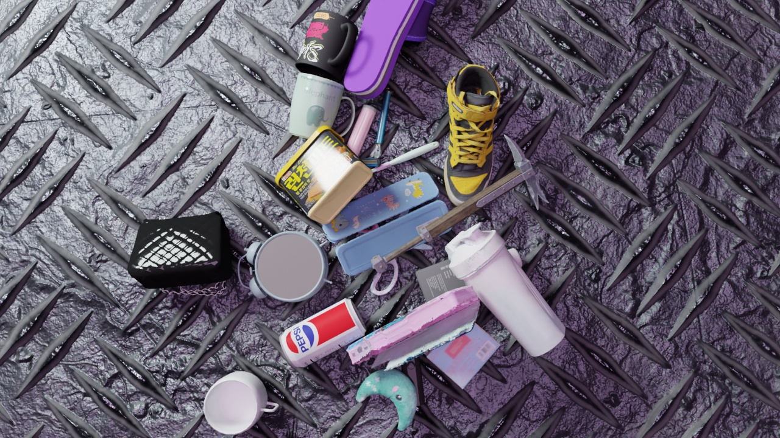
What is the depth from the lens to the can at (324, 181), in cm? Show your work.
Edges: (349, 148), (297, 204)
Physical span across the line of sight ≈ 12.7 cm
Span in pixels = √((349 - 297)² + (204 - 148)²) = 76 px
Focal length ≈ 560 px
Depth = focal length · physical span / span in pixels = 560 · 12.7 / 76 = 93.6 cm
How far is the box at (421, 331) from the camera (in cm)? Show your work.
Edges: (350, 361), (478, 297)
Physical span across the line of sight ≈ 22.3 cm
Span in pixels = √((478 - 350)² + (361 - 297)²) = 143 px
Depth = focal length · physical span / span in pixels = 560 · 22.3 / 143 = 87.3 cm
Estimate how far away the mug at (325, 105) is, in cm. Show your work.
Edges: (289, 108), (354, 108)
Physical span across the line of sight ≈ 11.3 cm
Span in pixels = 354 - 289 = 65 px
Depth = focal length · physical span / span in pixels = 560 · 11.3 / 65 = 97.4 cm
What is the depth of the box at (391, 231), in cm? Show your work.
Edges: (335, 250), (438, 191)
Physical span across the line of sight ≈ 20.2 cm
Span in pixels = √((438 - 335)² + (250 - 191)²) = 119 px
Depth = focal length · physical span / span in pixels = 560 · 20.2 / 119 = 95.1 cm
